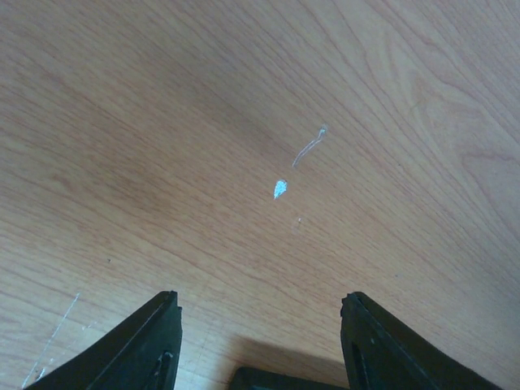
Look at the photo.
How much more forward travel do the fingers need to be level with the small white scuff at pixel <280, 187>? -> Close to 0.057 meters.
